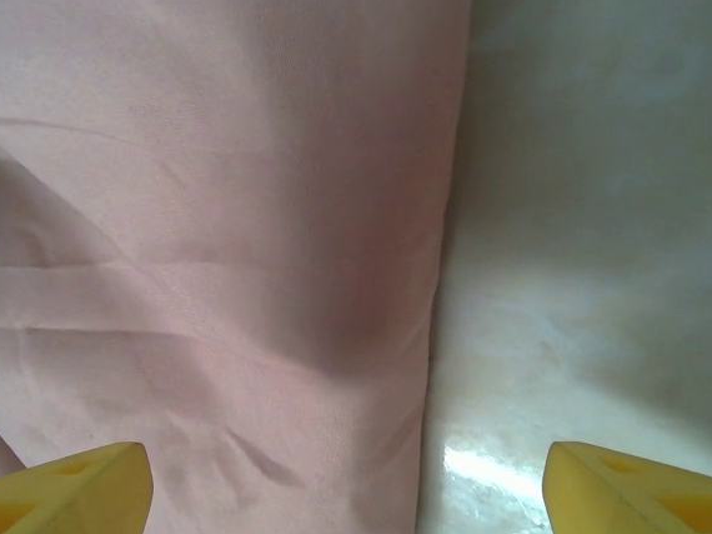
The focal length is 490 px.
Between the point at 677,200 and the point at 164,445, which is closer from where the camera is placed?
the point at 677,200

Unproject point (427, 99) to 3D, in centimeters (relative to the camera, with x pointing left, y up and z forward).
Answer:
(-1.4, 3.2, 9.6)

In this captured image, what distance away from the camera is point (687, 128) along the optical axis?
0.10 m

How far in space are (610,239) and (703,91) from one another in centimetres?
3.2

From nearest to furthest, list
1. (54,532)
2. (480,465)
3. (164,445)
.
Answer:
(54,532) < (480,465) < (164,445)

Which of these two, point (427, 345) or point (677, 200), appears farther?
point (427, 345)

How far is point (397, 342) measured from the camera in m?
0.11

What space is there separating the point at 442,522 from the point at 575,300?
73 millimetres

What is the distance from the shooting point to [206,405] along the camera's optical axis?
0.15m

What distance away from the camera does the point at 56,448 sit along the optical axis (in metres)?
0.18

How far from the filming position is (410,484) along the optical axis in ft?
0.43

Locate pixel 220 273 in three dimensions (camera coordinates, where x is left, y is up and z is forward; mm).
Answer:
(32, -2, 116)

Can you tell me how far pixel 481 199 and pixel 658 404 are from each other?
0.06 meters

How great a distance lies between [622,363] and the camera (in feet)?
0.35

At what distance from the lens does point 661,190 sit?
0.10m

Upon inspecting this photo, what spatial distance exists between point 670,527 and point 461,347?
0.222ft

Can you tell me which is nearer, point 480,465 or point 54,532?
point 54,532

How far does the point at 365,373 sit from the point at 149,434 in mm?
94

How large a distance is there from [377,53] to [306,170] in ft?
0.09

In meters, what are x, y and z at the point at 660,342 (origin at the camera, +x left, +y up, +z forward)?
(-0.063, -0.016, 0.103)

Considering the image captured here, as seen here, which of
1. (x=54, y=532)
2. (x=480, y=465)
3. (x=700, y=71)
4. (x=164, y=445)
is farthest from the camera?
(x=164, y=445)

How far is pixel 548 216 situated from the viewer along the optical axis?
11.2 centimetres

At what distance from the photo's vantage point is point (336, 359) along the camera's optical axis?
4.20 inches
